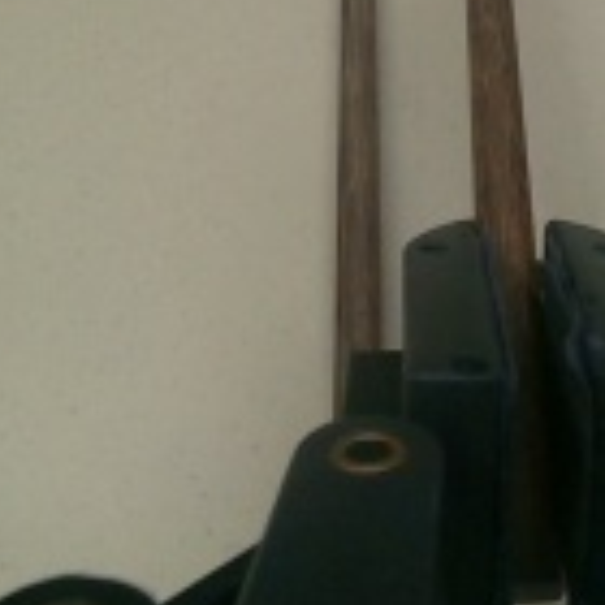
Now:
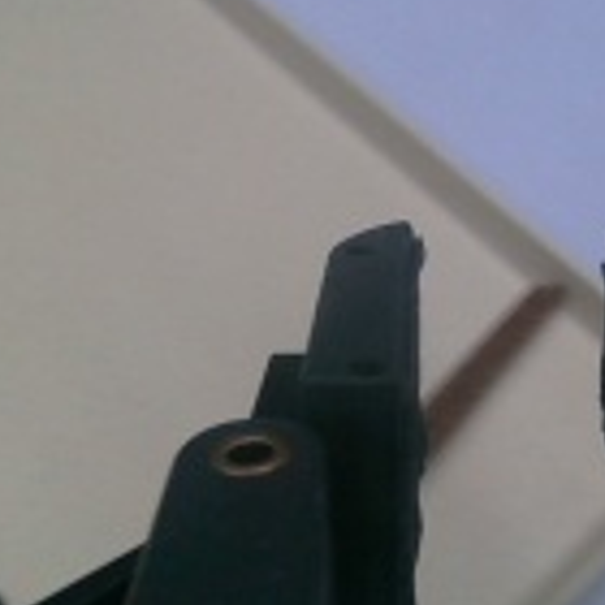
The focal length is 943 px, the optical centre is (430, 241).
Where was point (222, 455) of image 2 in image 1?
on the gripper
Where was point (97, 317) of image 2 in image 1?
out of view
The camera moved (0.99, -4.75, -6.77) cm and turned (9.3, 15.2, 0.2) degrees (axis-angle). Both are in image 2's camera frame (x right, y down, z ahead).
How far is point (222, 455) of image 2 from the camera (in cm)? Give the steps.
In image 1: it moves with the camera, so can't triangulate
Estimated depth ≈ 6.9 cm
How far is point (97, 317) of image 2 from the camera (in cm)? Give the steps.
In image 1: out of view, so can't triangulate
Estimated depth ≈ 24.5 cm
